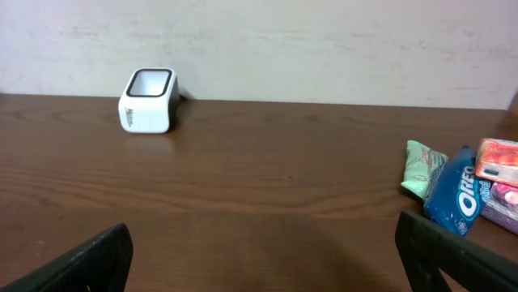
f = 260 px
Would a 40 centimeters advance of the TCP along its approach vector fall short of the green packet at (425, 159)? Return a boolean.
False
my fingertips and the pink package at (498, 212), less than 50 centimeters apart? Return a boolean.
True
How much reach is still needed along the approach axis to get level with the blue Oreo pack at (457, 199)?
169 millimeters.
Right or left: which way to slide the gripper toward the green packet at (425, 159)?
Right.
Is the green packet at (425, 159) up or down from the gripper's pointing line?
Down.
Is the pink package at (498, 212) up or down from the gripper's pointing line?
Down.
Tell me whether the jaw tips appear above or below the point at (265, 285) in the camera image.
Above.
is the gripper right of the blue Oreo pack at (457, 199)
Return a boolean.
False
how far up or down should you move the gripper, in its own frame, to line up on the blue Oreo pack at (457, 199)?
Down 105 millimeters.
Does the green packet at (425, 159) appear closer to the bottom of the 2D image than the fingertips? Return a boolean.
False.
